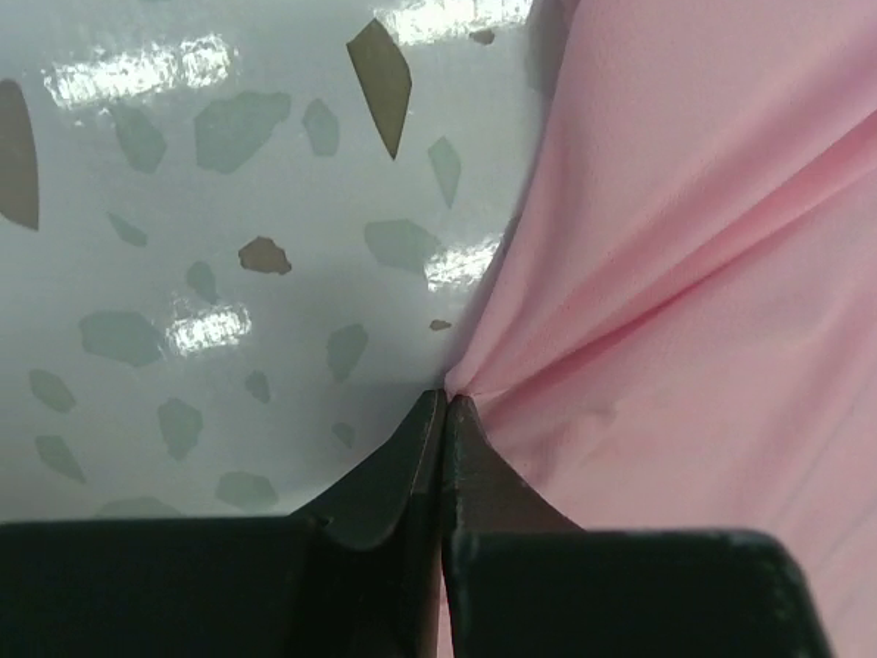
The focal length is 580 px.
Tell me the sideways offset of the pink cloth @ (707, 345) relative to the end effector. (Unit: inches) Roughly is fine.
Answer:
right 3 in
